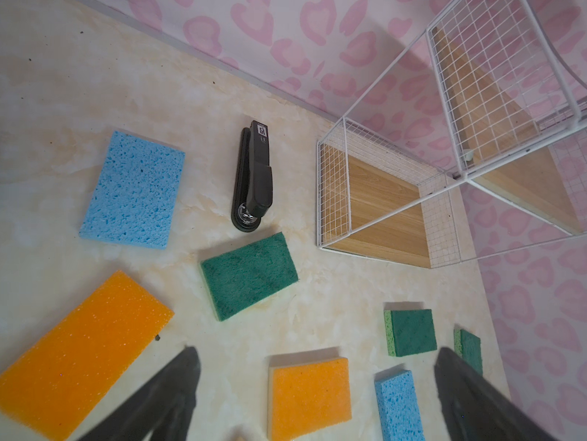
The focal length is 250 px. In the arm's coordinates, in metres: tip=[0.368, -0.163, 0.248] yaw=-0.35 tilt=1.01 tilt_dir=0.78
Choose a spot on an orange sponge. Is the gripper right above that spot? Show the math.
Orange sponge: at (61, 377)
Where the gripper would land: (193, 345)
Error right in the picture ≈ -0.101 m
Error up in the picture ≈ -0.020 m
Picture right, in the arm's axes = (cos(yaw), sin(yaw)) = (cos(-0.35), sin(-0.35)) = (0.939, -0.343)
Picture up, in the arm's axes = (-sin(yaw), cos(yaw)) = (0.343, 0.939)
Move = error right × picture right + error up × picture up = -0.101 × (0.939, -0.343) + (-0.020) × (0.343, 0.939) = (-0.102, 0.016) m
New position = tip + move = (0.368, -0.163) + (-0.102, 0.016) = (0.266, -0.147) m
Length of the move = √((-0.102)² + 0.016²) = 0.103 m
Lined up (within 0.02 m)? 0.103 ≥ 0.02, so no
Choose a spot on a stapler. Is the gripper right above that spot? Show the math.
Stapler: at (252, 201)
Where the gripper would land: (193, 345)
Error right in the picture ≈ 0.031 m
Error up in the picture ≈ 0.152 m
Picture right, in the arm's axes = (cos(yaw), sin(yaw)) = (cos(-0.35), sin(-0.35)) = (0.939, -0.343)
Picture up, in the arm's axes = (-sin(yaw), cos(yaw)) = (0.343, 0.939)
Move = error right × picture right + error up × picture up = 0.031 × (0.939, -0.343) + 0.152 × (0.343, 0.939) = (0.081, 0.132) m
New position = tip + move = (0.368, -0.163) + (0.081, 0.132) = (0.449, -0.031) m
Length of the move = √(0.081² + 0.132²) = 0.155 m
Lined up (within 0.02 m)? 0.155 ≥ 0.02, so no
